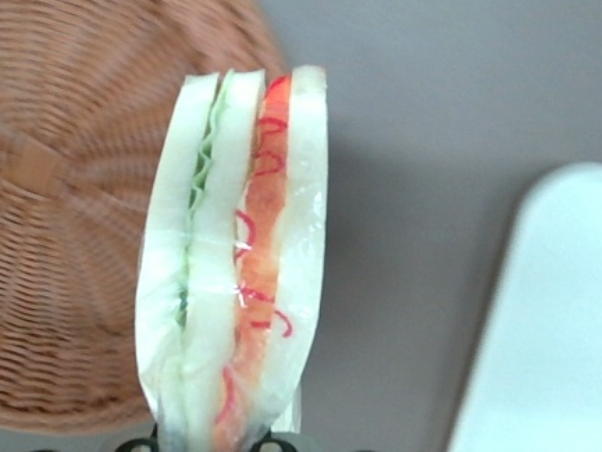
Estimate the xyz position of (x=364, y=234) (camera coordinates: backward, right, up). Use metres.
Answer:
(-0.318, 0.037, -0.005)

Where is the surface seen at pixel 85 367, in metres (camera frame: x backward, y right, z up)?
(-0.314, -0.130, -0.085)

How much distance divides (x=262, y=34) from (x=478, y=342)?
0.22 meters

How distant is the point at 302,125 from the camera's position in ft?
0.53

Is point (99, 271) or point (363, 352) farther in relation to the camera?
point (363, 352)

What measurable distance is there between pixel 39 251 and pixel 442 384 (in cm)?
26.1

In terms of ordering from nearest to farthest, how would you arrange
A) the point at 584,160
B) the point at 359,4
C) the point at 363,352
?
1. the point at 359,4
2. the point at 584,160
3. the point at 363,352

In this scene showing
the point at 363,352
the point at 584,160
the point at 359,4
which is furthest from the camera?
the point at 363,352

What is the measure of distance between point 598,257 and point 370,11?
7.45 inches

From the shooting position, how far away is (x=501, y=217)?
314 mm

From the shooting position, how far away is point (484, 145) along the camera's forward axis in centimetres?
30.3

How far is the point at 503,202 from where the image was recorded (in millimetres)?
312

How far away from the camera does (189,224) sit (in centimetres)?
13.7

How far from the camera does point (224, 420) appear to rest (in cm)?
12.0

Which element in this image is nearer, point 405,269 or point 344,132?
point 344,132

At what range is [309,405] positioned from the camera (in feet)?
1.14

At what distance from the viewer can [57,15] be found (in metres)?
0.27

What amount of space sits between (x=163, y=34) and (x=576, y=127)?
0.22 metres

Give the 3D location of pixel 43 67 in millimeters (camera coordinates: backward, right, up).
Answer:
(-282, -139, 86)

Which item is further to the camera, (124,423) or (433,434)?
(433,434)

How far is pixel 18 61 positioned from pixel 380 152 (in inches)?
7.99

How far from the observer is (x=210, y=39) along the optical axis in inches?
10.19

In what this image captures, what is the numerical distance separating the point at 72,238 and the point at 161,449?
22.3cm
